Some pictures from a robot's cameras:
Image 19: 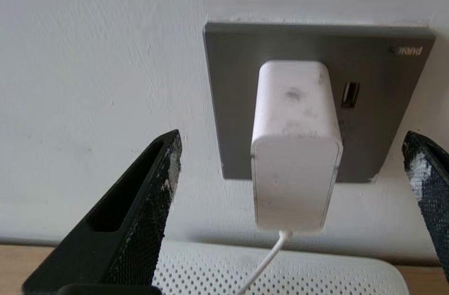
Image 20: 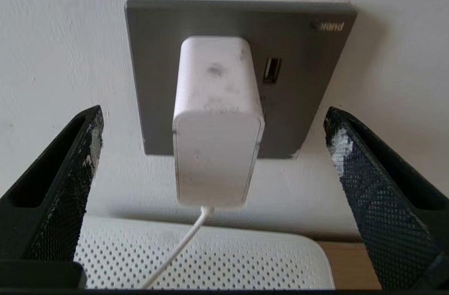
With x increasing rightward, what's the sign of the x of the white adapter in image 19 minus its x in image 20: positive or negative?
positive
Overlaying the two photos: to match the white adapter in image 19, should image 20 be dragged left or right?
right
